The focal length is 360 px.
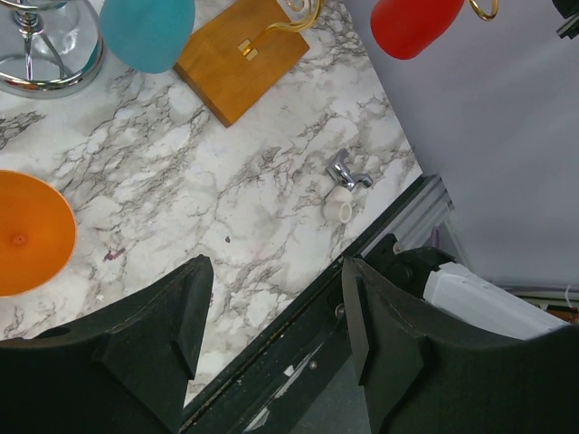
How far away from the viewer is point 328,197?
59.3 cm

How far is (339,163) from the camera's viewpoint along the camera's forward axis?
0.610m

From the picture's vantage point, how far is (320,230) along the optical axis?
0.594 metres

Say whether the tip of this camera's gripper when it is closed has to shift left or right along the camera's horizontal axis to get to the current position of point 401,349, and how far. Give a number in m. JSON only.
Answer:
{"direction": "right", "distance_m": 0.030}

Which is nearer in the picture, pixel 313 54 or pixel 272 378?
pixel 272 378

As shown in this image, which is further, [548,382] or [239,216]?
[239,216]

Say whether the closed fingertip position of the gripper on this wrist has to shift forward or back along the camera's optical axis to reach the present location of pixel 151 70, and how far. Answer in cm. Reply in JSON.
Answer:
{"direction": "forward", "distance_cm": 23.0}

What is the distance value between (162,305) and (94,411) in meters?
0.032

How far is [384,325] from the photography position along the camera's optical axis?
0.090 metres

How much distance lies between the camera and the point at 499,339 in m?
0.066

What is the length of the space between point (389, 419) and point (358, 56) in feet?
2.317

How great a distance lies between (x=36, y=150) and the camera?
0.381m

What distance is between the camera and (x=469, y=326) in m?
0.079

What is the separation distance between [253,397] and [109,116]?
0.420m

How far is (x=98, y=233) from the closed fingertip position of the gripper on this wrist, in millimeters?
339

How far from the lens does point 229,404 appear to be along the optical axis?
481 mm

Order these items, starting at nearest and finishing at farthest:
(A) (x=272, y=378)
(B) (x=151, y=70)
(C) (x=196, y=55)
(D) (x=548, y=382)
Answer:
(D) (x=548, y=382) → (B) (x=151, y=70) → (C) (x=196, y=55) → (A) (x=272, y=378)

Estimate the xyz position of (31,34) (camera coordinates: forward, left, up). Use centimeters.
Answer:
(36.9, 27.5, 19.6)

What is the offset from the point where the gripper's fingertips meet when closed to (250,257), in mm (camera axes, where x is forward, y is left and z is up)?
(367, 55, -33)

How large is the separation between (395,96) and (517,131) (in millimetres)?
241

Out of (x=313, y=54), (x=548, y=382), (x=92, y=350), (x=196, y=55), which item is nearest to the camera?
(x=548, y=382)

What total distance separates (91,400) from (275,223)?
0.483 metres

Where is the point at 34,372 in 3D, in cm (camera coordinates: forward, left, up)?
(4.9, 3.6, -2.1)

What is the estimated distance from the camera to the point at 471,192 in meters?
0.747

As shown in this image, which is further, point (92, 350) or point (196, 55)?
point (196, 55)

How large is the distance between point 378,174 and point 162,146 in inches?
15.93

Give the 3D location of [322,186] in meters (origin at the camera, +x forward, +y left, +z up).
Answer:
(0.604, -0.051, 0.059)
